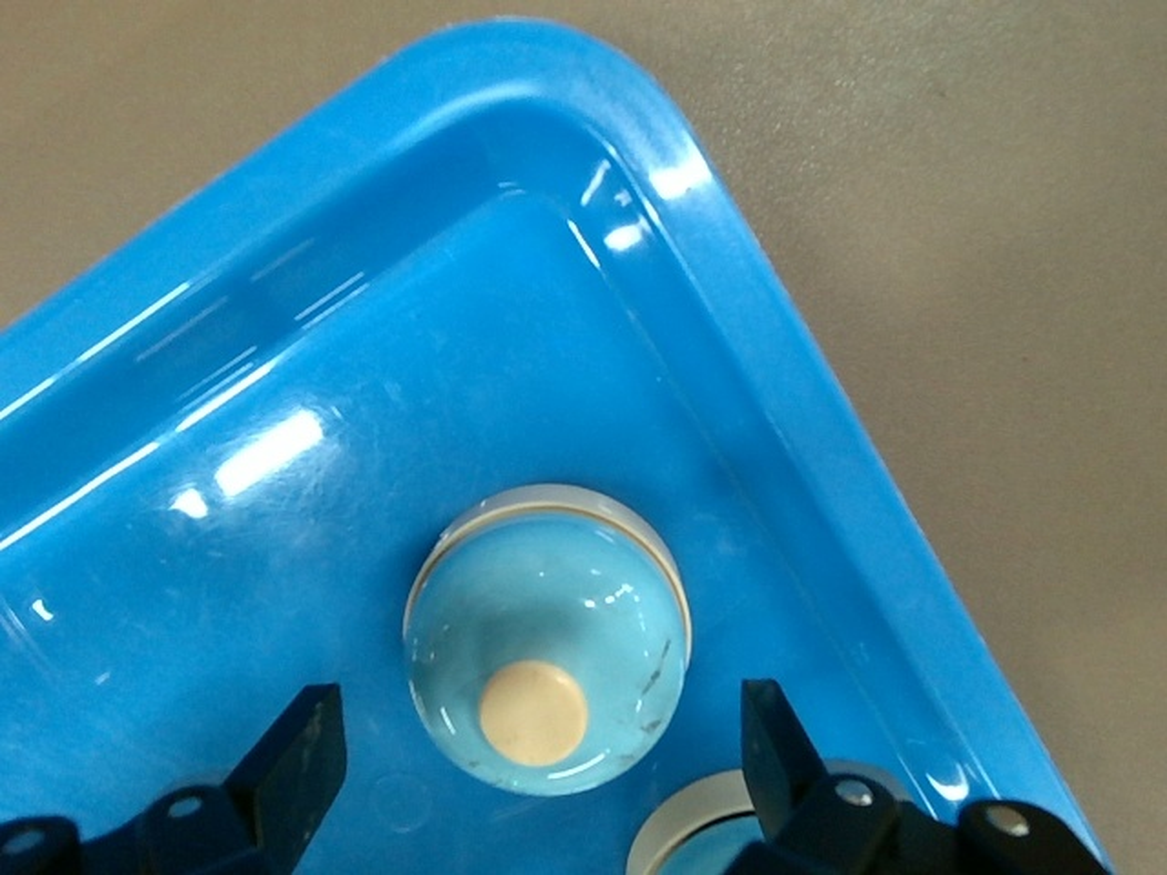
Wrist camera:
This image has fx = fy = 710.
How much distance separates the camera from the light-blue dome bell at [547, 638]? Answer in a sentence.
The light-blue dome bell at [547, 638] lies at roughly 13.2 centimetres from the camera.

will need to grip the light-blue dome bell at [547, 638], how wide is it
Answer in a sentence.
The light-blue dome bell at [547, 638] is approximately 6.0 centimetres in width.

